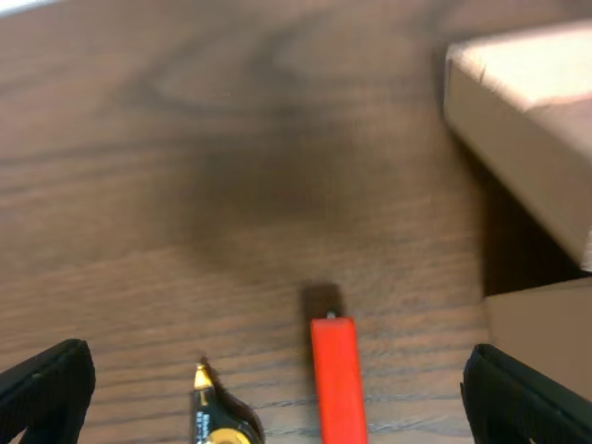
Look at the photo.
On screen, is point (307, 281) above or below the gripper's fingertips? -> Above.
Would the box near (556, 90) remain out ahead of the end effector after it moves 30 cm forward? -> No.
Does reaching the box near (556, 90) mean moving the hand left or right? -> Right.
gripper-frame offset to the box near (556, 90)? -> Right: 15.9 cm, up: 4.1 cm and forward: 16.4 cm.
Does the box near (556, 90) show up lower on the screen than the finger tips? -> No.
